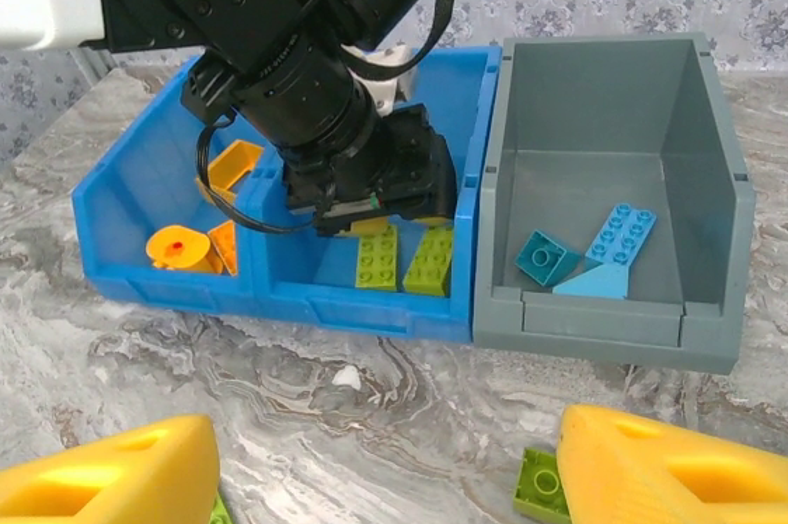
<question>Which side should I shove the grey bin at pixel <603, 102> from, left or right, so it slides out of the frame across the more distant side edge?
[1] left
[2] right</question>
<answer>[2] right</answer>
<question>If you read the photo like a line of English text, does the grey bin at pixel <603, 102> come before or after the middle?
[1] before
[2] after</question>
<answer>[2] after</answer>
